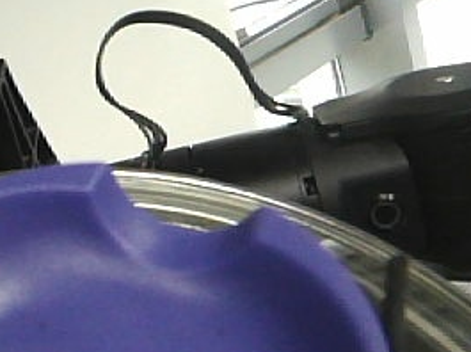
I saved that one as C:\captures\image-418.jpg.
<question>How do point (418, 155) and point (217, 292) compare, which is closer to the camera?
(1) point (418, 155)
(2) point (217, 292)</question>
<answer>(2) point (217, 292)</answer>
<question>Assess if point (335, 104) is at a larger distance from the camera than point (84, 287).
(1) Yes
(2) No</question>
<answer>(1) Yes</answer>
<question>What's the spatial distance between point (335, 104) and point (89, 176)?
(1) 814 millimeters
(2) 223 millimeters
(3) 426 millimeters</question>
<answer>(2) 223 millimeters</answer>
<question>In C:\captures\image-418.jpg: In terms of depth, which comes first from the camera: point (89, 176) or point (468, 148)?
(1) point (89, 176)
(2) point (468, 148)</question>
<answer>(1) point (89, 176)</answer>
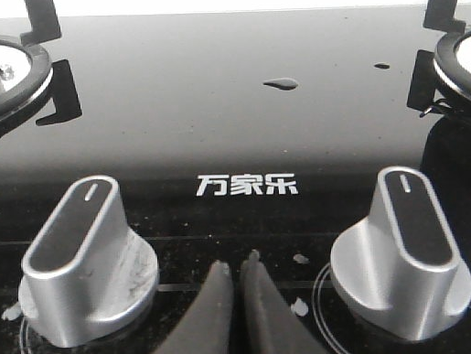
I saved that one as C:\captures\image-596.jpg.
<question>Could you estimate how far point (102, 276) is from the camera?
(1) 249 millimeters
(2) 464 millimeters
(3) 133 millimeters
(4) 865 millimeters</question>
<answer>(3) 133 millimeters</answer>
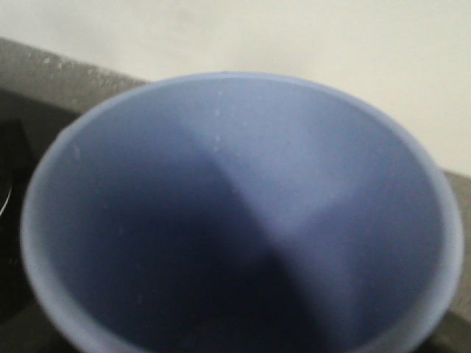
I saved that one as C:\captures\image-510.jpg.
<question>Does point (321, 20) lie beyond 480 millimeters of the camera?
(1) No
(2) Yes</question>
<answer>(1) No</answer>
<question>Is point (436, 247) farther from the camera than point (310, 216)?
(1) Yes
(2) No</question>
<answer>(2) No</answer>
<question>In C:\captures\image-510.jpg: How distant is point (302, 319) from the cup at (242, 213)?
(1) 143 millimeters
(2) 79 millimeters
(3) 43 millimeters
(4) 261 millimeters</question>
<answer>(3) 43 millimeters</answer>
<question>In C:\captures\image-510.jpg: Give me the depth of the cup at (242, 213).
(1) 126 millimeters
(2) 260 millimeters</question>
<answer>(1) 126 millimeters</answer>
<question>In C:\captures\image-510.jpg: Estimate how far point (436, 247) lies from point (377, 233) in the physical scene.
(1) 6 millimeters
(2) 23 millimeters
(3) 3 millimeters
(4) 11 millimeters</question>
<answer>(2) 23 millimeters</answer>
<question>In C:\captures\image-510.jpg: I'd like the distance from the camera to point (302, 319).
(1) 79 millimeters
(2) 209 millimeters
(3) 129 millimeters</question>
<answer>(3) 129 millimeters</answer>
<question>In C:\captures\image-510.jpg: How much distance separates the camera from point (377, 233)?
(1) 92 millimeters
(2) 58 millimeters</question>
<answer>(1) 92 millimeters</answer>
